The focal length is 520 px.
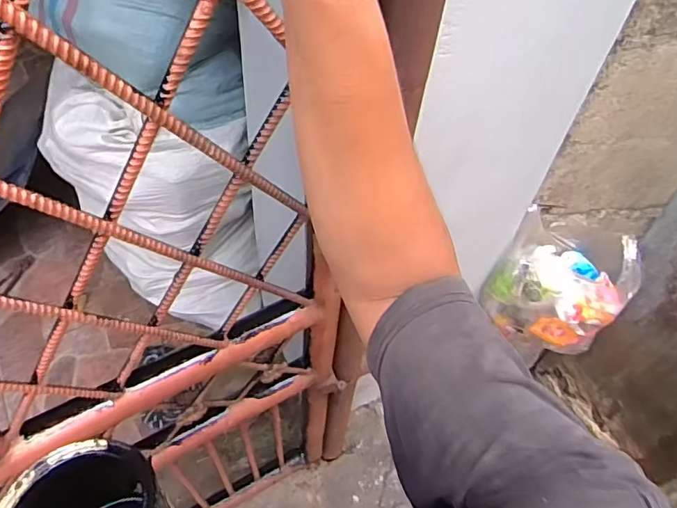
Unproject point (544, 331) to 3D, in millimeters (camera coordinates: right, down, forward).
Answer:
(413, 156, 1070)

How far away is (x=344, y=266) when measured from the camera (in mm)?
334

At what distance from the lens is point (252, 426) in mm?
1250

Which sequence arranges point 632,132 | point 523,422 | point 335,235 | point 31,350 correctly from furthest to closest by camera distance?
point 31,350 > point 632,132 > point 335,235 > point 523,422

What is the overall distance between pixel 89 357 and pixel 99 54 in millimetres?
798

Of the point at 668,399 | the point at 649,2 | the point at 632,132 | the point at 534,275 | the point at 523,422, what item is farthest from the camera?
the point at 668,399

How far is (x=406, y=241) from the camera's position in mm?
311

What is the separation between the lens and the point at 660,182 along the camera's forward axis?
0.98 m

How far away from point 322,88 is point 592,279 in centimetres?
92.1

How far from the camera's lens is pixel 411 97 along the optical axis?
442mm

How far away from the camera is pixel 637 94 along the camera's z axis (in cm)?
83.7

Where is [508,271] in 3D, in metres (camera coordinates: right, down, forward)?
(0.330, 0.035, 1.034)

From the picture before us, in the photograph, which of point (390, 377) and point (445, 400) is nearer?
point (445, 400)

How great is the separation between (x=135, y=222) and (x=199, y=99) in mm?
289

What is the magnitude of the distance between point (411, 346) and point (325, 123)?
0.14 metres

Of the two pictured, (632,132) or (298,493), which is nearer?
(632,132)

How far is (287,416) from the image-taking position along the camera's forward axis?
1.30m

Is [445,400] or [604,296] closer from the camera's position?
[445,400]

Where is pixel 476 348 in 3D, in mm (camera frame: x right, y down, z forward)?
(79, 54, 303)

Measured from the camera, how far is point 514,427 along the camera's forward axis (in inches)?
10.84

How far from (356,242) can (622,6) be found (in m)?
0.60

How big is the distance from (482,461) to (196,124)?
84.4 cm

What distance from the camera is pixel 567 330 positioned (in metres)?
1.04
